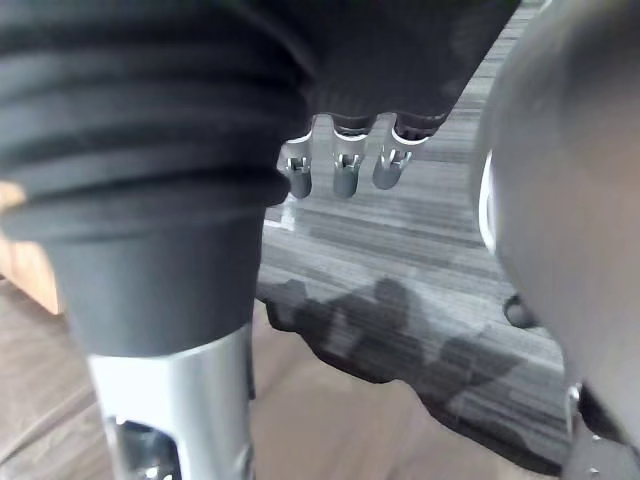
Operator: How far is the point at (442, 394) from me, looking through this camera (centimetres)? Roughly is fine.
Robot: approx. 63 cm
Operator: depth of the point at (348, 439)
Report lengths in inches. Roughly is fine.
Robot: approx. 16 in
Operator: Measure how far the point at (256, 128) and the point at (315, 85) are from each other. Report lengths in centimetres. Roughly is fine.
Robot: approx. 3 cm
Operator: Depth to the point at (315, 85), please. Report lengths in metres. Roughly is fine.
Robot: approx. 0.07 m
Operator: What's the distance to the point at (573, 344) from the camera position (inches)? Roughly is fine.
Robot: approx. 4 in
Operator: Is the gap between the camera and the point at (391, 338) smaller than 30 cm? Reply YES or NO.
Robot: NO
